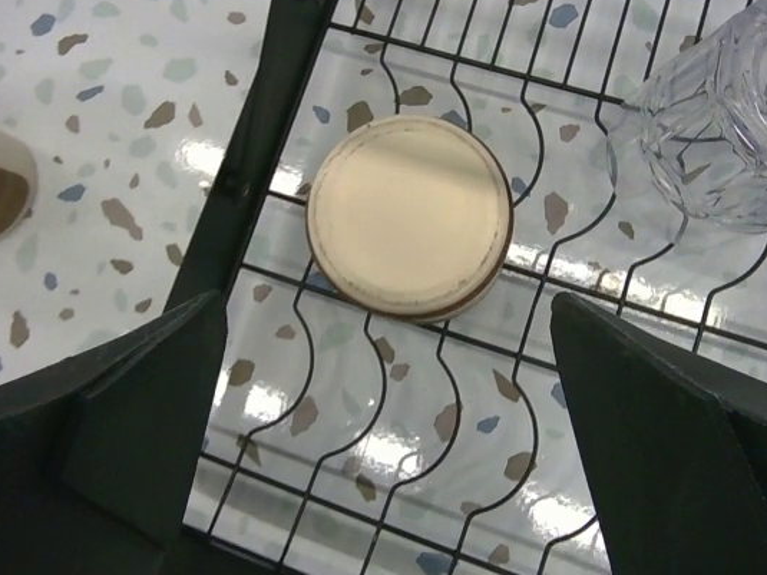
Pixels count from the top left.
> If the end effector travels 30 millimeters straight along where it's pointed, does it stop short of the dish rack at 376,445? (Y/N)
N
> Is the dish rack at 376,445 left or right of the gripper, and by how much?
7 millimeters to the left
